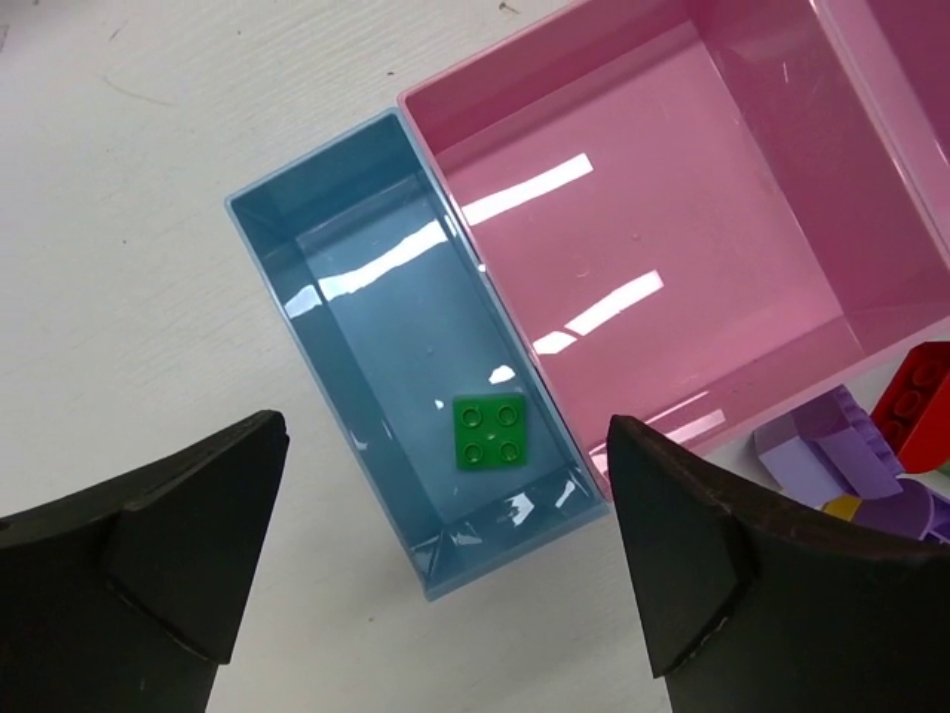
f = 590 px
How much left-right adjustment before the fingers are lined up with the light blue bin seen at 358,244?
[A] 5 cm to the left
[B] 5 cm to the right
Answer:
[A]
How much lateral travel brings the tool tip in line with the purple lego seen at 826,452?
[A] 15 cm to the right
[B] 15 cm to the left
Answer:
[A]
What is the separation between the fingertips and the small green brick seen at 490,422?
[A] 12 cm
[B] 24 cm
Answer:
[A]
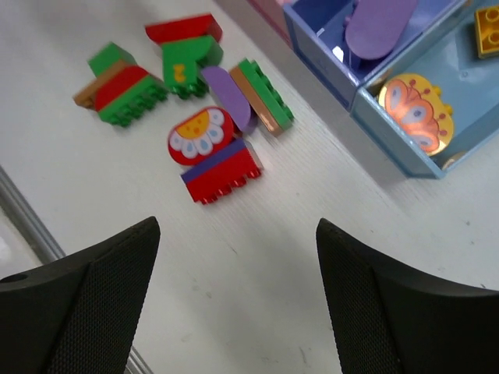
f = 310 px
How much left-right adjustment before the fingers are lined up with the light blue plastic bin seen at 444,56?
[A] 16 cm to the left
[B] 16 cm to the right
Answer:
[B]
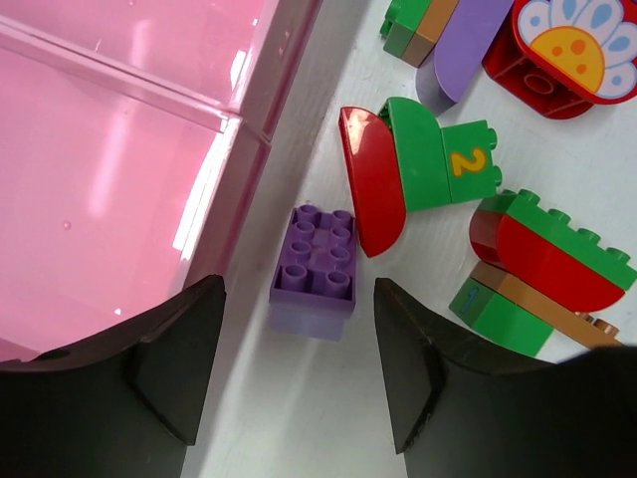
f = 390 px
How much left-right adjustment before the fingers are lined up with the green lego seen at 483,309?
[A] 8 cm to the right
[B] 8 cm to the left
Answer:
[A]
